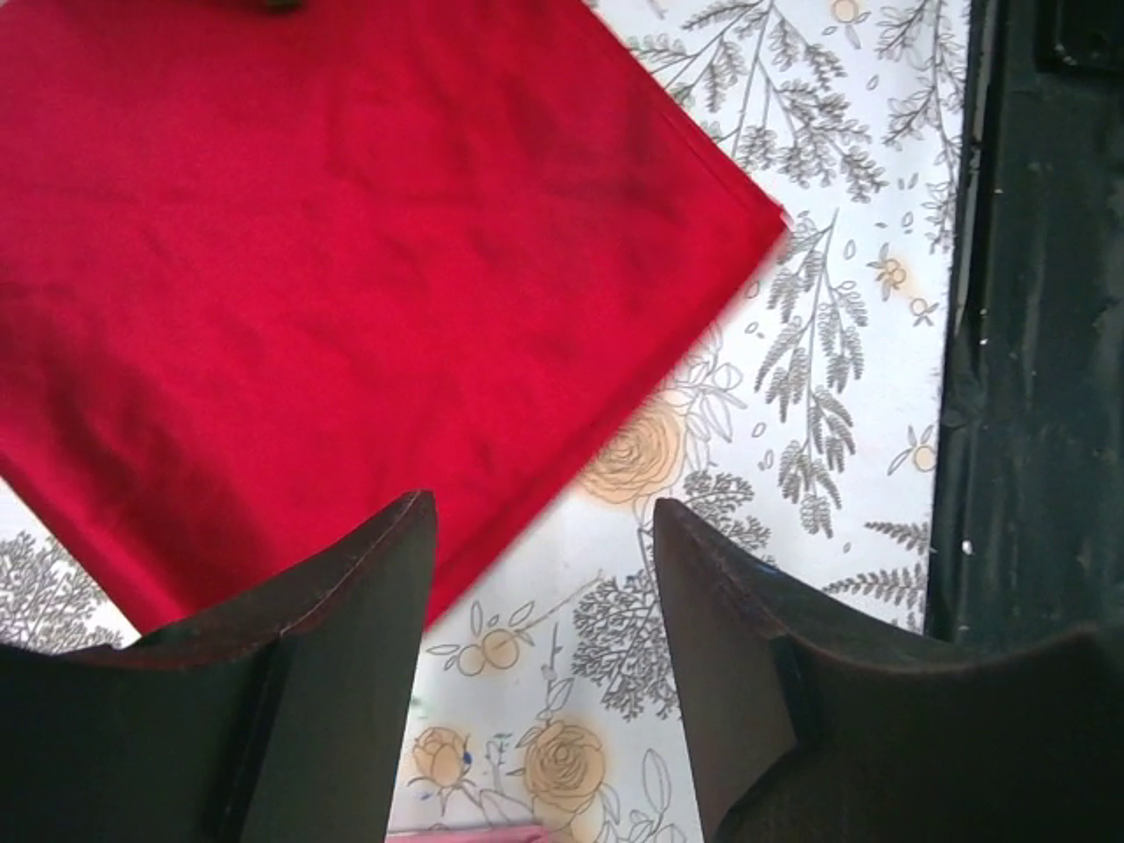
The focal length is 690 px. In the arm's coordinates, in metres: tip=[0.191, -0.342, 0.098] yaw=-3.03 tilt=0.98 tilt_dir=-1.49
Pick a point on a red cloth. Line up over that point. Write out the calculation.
Red cloth: pixel (341, 255)
Spot straight below the gripper: (534, 507)
Offset right in the picture ≈ -0.064 m
Offset up in the picture ≈ 0.082 m
Picture right, in the arm's axes = (cos(yaw), sin(yaw)) = (cos(-3.03), sin(-3.03)) = (-0.994, -0.111)
Picture up, in the arm's axes = (-sin(yaw), cos(yaw)) = (0.111, -0.994)
Move = offset right × picture right + offset up × picture up = -0.064 × (-0.994, -0.111) + 0.082 × (0.111, -0.994) = (0.073, -0.074) m
Target = tip + move = (0.191, -0.342) + (0.073, -0.074) = (0.264, -0.416) m
Distance to move = √(0.073² + (-0.074)²) = 0.104 m
Lined up before the move (within 0.02 m)? 0.104 ≥ 0.02, so no
